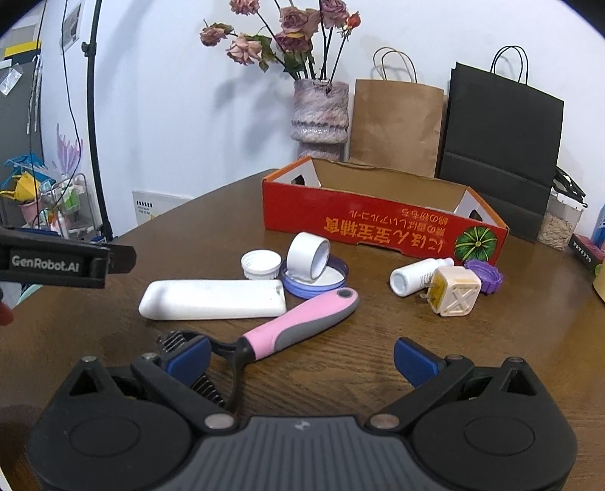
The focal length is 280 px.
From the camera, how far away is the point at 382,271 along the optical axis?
0.318m

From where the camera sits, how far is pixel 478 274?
288 millimetres

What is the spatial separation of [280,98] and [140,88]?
672mm

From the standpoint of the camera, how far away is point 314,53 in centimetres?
56.1

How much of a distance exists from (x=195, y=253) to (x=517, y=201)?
600mm

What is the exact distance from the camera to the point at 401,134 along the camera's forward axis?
21.00 inches

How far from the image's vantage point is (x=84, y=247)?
0.327 feet

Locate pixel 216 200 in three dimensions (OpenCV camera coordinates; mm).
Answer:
(-161, -135, 496)

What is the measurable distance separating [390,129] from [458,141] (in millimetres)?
156

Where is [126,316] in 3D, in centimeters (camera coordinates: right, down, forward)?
(-17.0, 4.2, 22.9)

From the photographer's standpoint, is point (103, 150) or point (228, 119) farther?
point (103, 150)

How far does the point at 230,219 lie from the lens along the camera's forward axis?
1.396 feet

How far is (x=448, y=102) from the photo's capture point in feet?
1.589

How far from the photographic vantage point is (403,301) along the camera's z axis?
10.69 inches

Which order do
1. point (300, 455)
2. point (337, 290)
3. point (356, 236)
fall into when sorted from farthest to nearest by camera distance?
point (356, 236)
point (337, 290)
point (300, 455)

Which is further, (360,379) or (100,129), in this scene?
(100,129)

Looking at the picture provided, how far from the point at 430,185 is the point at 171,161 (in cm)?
90.7

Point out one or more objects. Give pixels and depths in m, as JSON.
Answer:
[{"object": "purple cap", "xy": [486, 275], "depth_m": 0.286}, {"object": "purple lid", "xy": [325, 283], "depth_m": 0.270}, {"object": "cream plug cube", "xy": [455, 296], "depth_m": 0.241}, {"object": "black paper bag", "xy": [498, 151], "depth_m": 0.424}, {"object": "white screw cap", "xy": [261, 264], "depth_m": 0.286}, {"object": "white tape roll", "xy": [306, 256], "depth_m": 0.262}]
